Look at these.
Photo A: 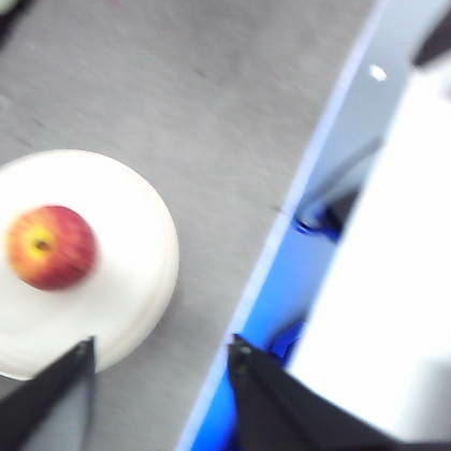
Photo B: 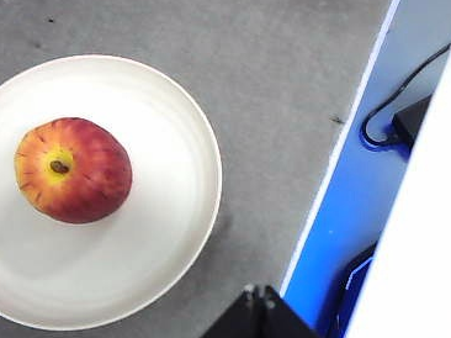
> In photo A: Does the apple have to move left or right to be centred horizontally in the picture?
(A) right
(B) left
A
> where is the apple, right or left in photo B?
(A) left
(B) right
A
